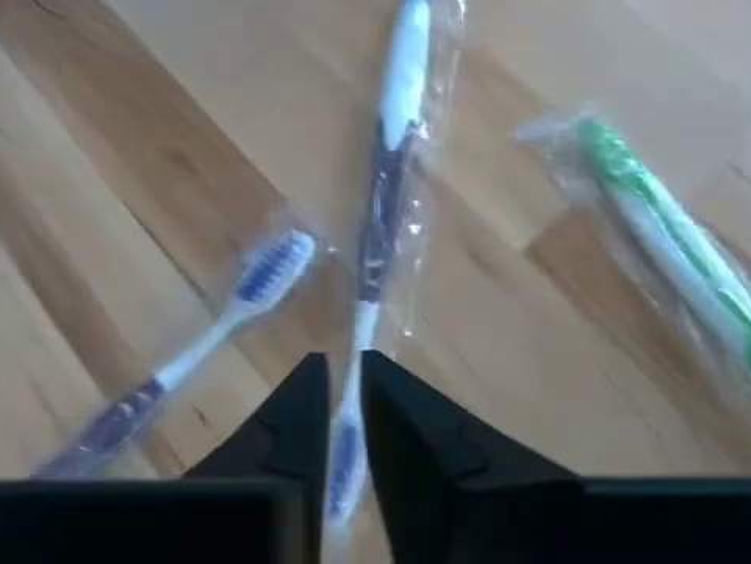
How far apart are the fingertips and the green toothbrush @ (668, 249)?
10.6 centimeters
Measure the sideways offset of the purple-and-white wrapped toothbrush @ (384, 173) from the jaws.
Right: 1.6 centimeters
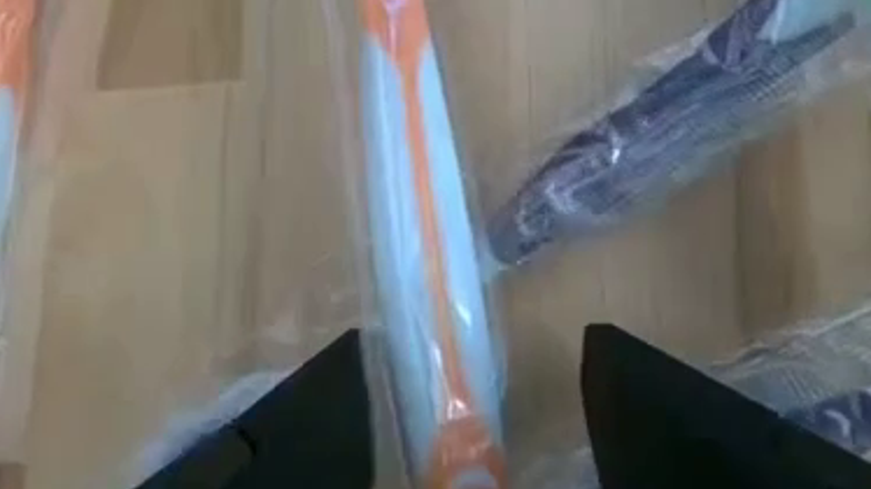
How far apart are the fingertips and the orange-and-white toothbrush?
2.1 centimeters
